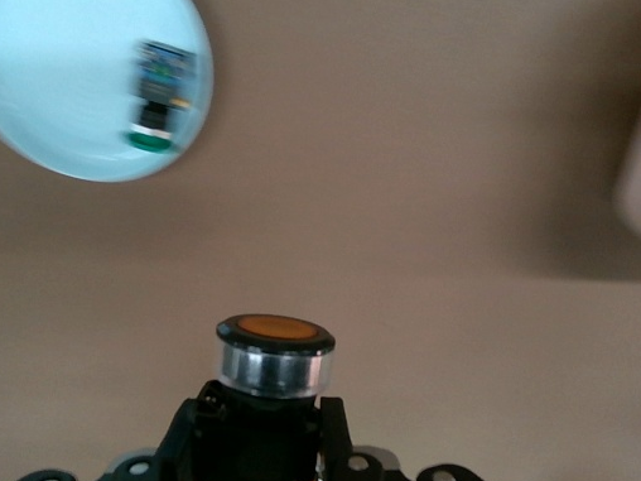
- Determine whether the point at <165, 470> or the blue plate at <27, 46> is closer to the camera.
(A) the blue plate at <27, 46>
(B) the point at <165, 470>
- B
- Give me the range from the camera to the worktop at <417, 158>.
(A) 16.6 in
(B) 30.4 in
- A
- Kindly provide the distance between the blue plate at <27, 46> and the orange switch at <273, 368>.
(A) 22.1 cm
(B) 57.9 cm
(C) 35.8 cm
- C
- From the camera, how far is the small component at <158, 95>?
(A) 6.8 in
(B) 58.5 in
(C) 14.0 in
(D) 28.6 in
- C
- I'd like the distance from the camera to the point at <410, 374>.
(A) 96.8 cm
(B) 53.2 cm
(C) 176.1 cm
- B
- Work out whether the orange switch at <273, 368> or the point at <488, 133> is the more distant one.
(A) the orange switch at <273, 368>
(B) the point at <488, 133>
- B
